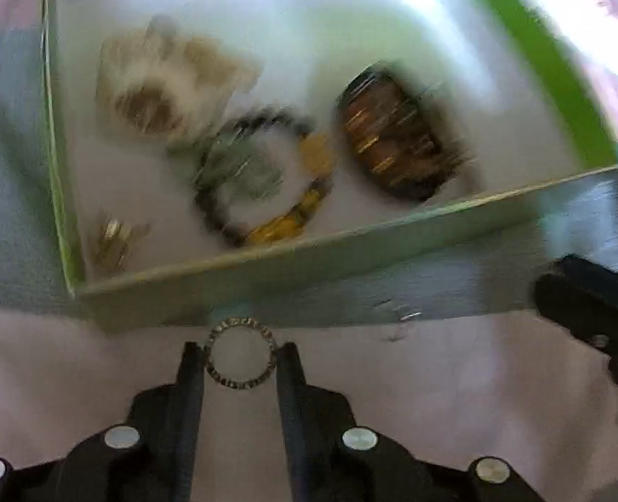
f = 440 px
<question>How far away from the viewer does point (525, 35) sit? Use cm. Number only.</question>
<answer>23.8</answer>
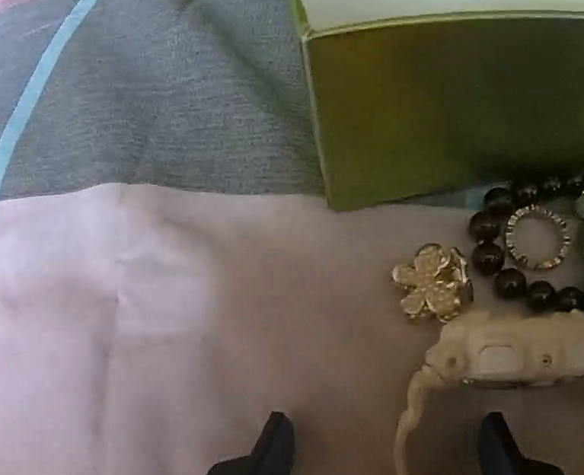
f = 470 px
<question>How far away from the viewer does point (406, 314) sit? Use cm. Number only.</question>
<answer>12.7</answer>
